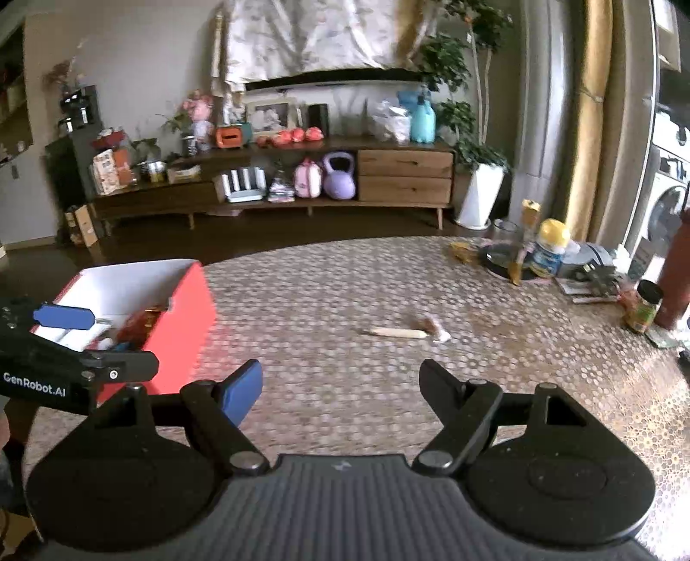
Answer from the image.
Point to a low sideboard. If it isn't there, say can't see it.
(388, 173)
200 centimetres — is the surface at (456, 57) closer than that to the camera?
Yes.
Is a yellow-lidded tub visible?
Yes.
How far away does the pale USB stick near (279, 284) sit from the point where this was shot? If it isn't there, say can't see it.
can't see it
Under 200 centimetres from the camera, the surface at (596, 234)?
Yes.
